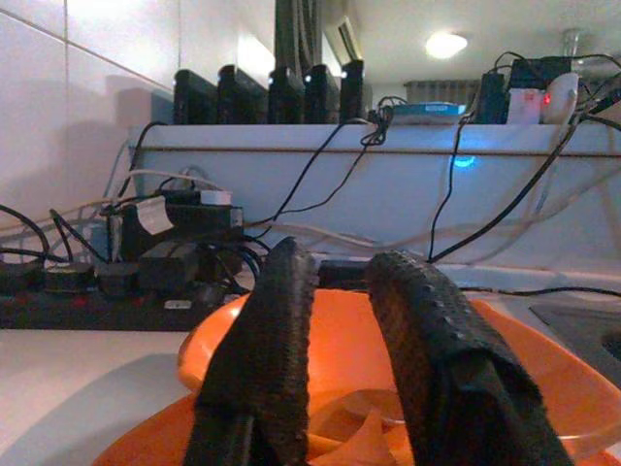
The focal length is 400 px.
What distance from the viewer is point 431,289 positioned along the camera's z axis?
7.3cm

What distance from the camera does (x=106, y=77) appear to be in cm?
62.0

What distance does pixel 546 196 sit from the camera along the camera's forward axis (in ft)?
1.723

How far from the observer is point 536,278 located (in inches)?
21.46

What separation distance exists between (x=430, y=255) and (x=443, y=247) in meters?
0.024

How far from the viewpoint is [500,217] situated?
1.569 feet

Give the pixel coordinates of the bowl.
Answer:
(528, 359)

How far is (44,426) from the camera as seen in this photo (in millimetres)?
224

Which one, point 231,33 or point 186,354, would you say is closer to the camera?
point 186,354

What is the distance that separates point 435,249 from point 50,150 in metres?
0.548

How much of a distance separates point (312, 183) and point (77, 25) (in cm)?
40.7

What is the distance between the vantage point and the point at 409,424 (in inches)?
2.75

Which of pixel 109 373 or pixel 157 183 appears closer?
pixel 109 373

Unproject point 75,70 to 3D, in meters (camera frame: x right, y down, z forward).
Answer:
(-0.338, -0.230, 0.565)

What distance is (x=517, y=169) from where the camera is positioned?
1.760ft

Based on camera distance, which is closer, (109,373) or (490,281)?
(109,373)

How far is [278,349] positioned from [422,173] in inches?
21.24

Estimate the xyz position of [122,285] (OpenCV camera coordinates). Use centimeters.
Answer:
(-18.0, 5.3, 37.7)
